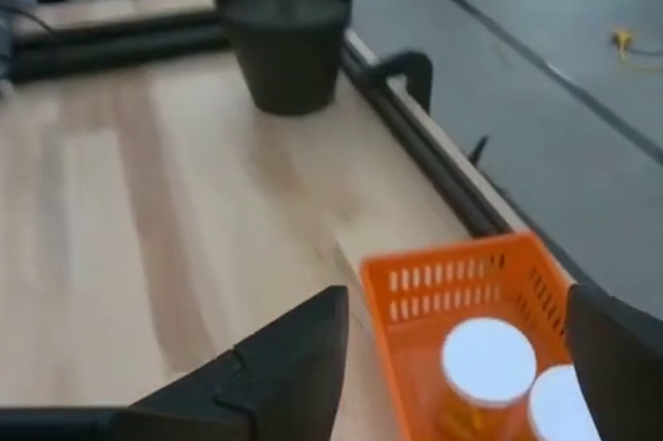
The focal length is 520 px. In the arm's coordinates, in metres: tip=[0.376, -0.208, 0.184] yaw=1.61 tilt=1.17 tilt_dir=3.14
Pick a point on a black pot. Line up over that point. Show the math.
Black pot: at (286, 37)
Where the gripper would land: below the picture
Offset right in the picture ≈ -0.101 m
Offset up in the picture ≈ 0.334 m
Picture right, in the arm's axes = (cos(yaw), sin(yaw)) = (cos(1.61), sin(1.61)) = (-0.039, 0.999)
Picture up, in the arm's axes = (-sin(yaw), cos(yaw)) = (-0.999, -0.039)
Move = offset right × picture right + offset up × picture up = -0.101 × (-0.039, 0.999) + 0.334 × (-0.999, -0.039) = (-0.330, -0.114) m
Target = tip + move = (0.376, -0.208) + (-0.330, -0.114) = (0.046, -0.322) m
Length of the move = √((-0.330)² + (-0.114)²) = 0.349 m
Lined up already (within 0.02 m)? 0.349 ≥ 0.02, so no
